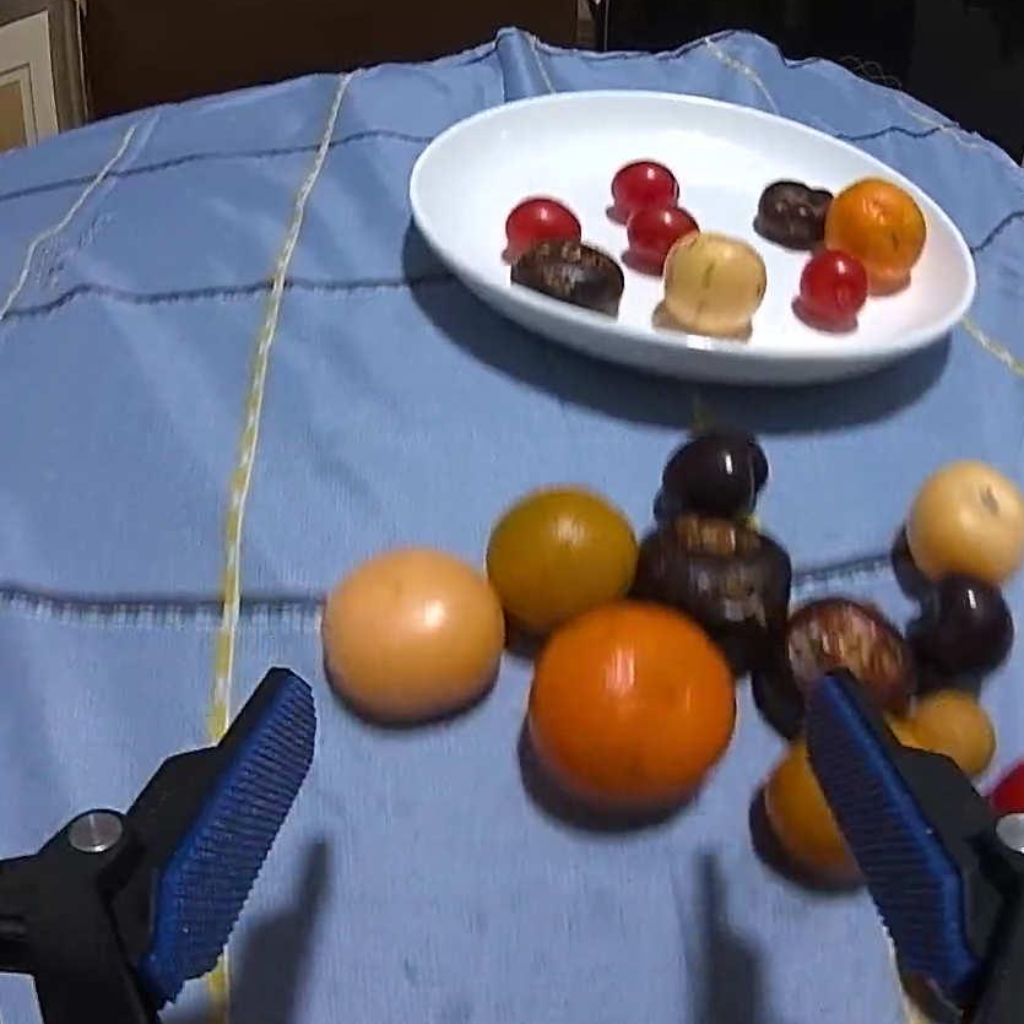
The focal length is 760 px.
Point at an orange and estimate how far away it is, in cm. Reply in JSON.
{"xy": [633, 687], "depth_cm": 15.0}
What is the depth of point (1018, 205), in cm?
38.4
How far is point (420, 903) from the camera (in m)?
0.150
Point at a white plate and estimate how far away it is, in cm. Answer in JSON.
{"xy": [565, 145], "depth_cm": 38.0}
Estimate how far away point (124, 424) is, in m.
0.245
